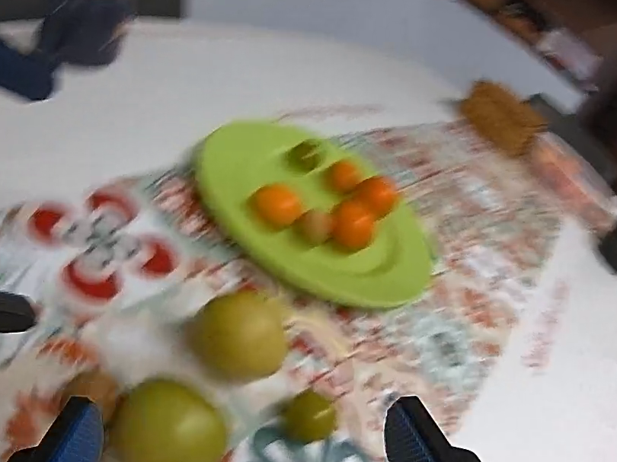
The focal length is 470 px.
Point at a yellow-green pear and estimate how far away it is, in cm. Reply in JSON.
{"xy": [238, 336], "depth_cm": 22.7}
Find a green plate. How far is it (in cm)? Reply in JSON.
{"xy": [237, 152], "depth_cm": 39.2}
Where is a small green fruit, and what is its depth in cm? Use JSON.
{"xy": [308, 414], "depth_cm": 23.5}
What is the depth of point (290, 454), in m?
0.238
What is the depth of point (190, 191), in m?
0.354
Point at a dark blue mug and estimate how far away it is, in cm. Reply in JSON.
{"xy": [84, 16], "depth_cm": 37.6}
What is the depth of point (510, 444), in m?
0.305
